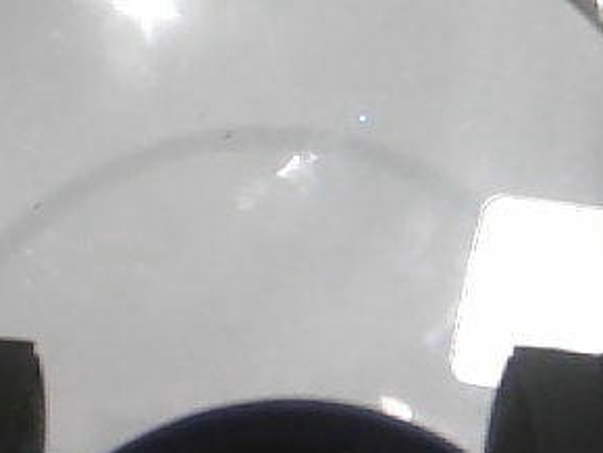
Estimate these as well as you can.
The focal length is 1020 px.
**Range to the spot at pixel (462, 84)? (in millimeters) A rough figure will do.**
235 millimetres.

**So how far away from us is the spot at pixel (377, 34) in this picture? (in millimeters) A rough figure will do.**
232 millimetres.

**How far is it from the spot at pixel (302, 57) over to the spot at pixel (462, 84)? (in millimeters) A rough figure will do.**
37 millimetres.

